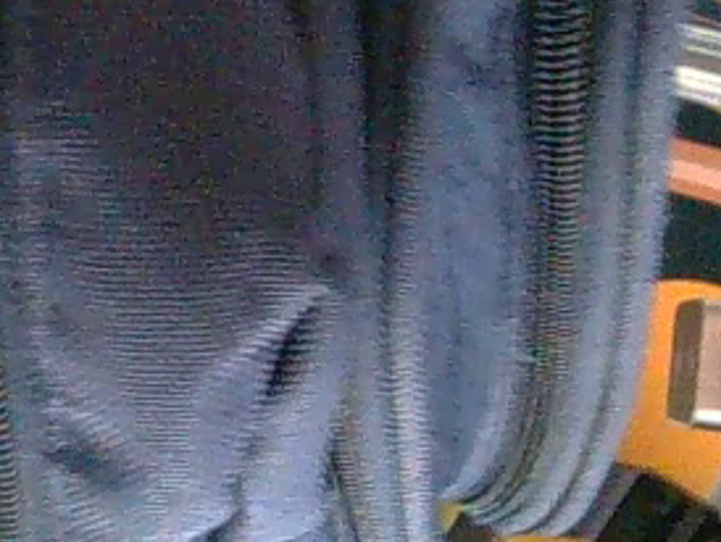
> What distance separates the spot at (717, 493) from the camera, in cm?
33.9cm.
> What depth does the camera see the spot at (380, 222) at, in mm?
117mm.
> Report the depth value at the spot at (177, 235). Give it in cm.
10.4cm.
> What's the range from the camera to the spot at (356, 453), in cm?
13.7cm.
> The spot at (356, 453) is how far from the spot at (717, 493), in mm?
232mm.
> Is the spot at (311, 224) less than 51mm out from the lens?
No.
